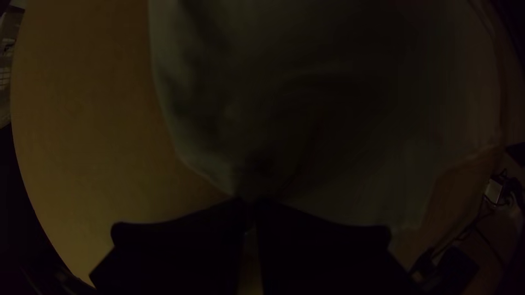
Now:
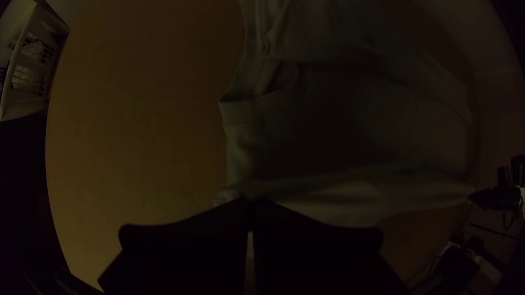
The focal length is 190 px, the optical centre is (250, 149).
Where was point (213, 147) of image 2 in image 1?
[134, 7]
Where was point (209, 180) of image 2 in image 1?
[129, 50]
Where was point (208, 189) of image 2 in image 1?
[127, 64]
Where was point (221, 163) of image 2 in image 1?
[143, 20]
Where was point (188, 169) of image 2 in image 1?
[105, 48]
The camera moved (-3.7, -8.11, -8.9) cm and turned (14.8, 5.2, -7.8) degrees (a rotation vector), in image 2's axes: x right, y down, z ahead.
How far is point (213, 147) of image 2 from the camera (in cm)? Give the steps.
Same point in image 1: (134, 7)
Lens distortion: too large to triangulate
Estimated depth ≈ 18.6 cm
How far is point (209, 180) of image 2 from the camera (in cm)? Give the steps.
Same point in image 1: (129, 50)
Lens distortion: too large to triangulate
Estimated depth ≈ 18.6 cm
